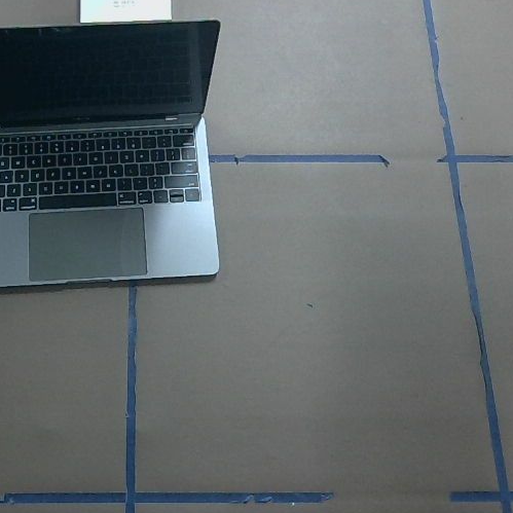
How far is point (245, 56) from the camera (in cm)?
95.1
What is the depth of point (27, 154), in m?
0.891
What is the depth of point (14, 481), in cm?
76.1
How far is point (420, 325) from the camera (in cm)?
82.3
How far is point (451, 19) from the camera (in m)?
0.977
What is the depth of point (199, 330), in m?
0.821
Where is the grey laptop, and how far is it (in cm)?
(79, 151), 89.3 cm
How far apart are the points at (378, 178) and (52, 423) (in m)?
0.490
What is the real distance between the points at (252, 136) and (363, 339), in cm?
28.5
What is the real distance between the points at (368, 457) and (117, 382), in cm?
28.2
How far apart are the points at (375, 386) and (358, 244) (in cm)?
16.9
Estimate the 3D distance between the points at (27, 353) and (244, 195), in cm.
31.9
